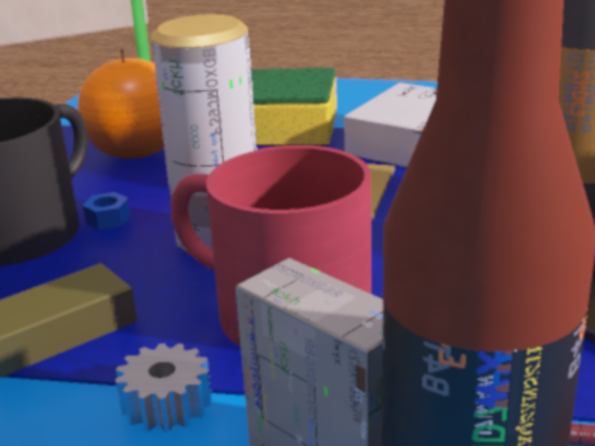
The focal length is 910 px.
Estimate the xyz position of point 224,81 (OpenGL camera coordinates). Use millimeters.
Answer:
(-39, 76, -492)

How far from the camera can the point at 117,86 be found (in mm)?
644

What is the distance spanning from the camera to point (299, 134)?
2.259 ft

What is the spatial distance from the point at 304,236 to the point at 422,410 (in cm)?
15.8

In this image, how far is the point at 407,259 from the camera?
256 mm

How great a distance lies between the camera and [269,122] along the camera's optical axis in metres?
0.69

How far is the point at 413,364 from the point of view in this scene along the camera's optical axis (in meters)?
0.27

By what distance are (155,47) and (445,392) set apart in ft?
0.97

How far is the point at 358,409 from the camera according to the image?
32.8 centimetres

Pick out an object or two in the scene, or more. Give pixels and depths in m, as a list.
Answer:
- gear (164, 386): 0.399 m
- box (314, 380): 0.341 m

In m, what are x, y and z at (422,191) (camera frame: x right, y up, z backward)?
(0.034, 0.009, -0.253)

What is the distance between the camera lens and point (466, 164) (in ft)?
0.80

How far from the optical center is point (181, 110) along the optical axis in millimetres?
498
